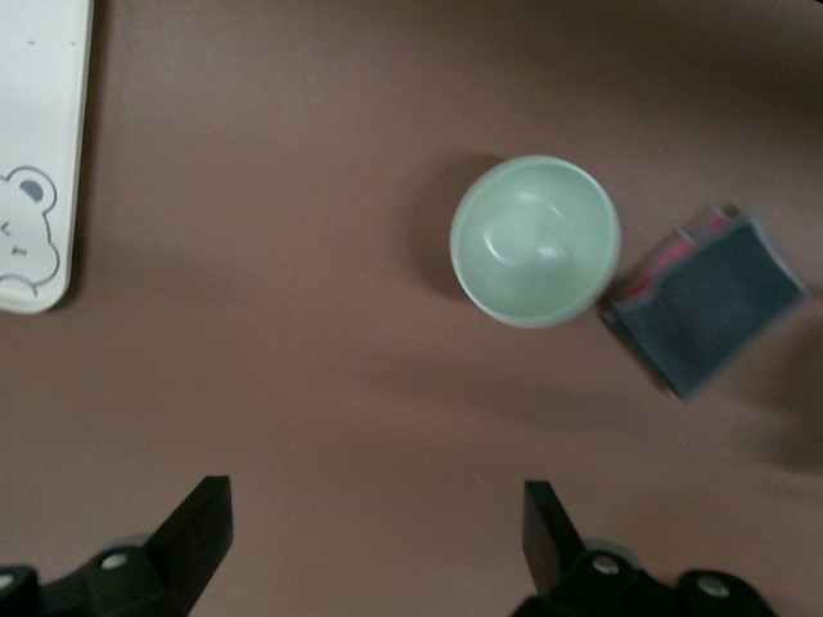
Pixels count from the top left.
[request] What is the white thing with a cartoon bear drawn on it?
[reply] A flat, tray-like item with rounded corners
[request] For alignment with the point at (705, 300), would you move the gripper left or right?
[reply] Right
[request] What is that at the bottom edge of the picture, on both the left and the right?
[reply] Those are the black jaws of a gripper.
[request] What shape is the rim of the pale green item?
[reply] Its rim is round, like a circle.
